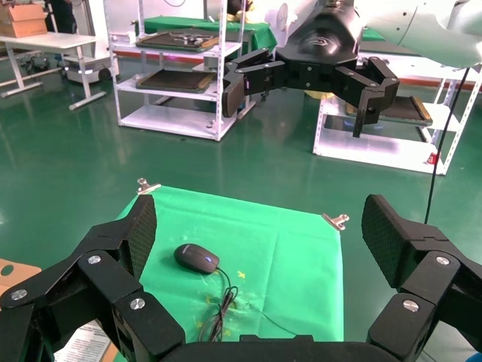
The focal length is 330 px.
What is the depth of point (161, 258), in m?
0.721
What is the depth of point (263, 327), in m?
0.597
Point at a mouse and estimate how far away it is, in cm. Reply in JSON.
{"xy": [194, 258], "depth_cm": 68.1}
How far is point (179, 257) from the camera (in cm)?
69.2
